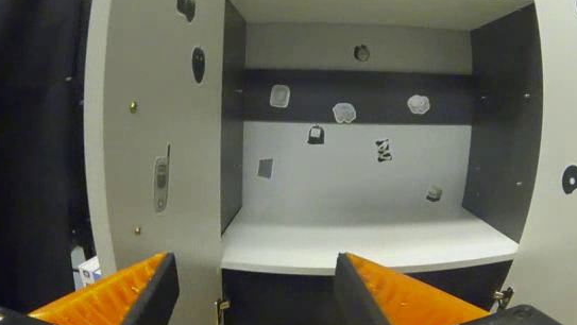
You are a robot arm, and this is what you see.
What's nearer the camera in this picture, pixel <522, 49> or pixel <434, 93>?

pixel <522, 49>

I need the depth offset of pixel <31, 156> relative to pixel <206, 247>, please.

209 millimetres

How far back from the lens is pixel <268, 169>?

702 millimetres

In this picture, how far from the camera is pixel <356, 169>?

686 millimetres

How far apart, point to point, are pixel <268, 169> and pixel <484, 118>?

452 millimetres

